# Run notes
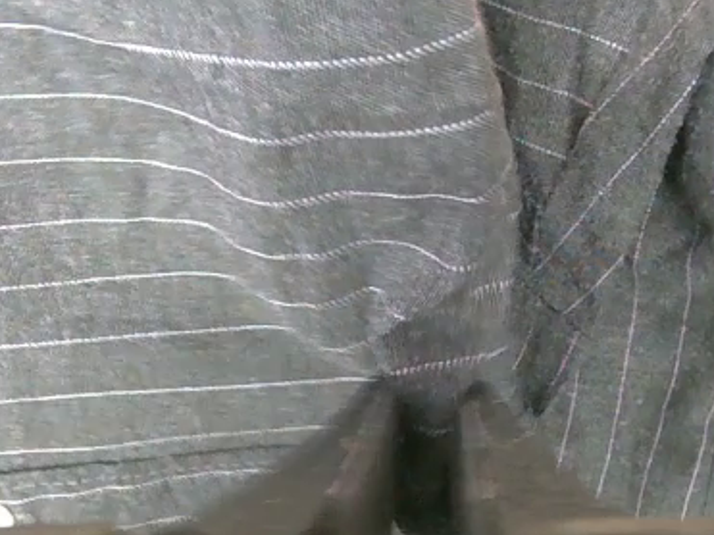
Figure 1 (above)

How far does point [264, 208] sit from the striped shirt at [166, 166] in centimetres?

2.4 cm

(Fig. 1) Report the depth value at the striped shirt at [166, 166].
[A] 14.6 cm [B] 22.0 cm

A

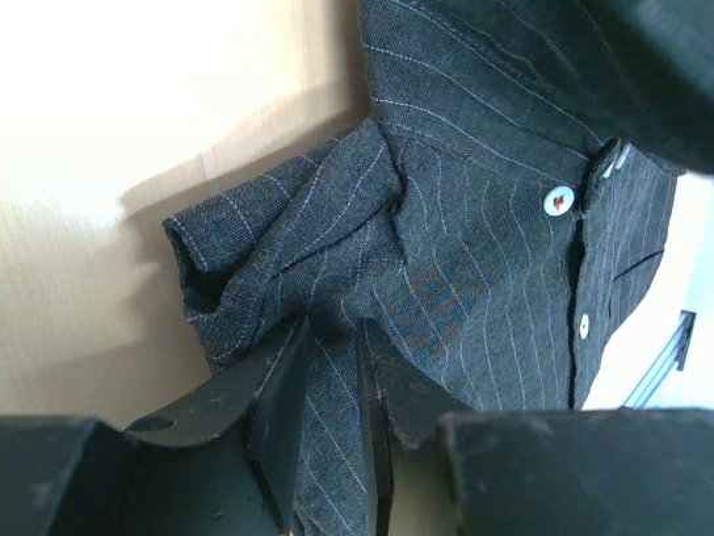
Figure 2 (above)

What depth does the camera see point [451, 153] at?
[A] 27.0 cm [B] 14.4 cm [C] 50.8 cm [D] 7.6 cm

B

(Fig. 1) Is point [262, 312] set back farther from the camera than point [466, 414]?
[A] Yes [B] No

A

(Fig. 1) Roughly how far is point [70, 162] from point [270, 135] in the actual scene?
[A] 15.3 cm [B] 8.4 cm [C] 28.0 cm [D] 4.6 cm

D

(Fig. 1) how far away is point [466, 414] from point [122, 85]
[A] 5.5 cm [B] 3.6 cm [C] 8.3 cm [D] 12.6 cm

C

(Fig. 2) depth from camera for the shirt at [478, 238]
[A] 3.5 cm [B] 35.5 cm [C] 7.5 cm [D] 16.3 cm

D

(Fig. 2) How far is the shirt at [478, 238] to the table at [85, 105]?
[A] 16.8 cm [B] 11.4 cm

B

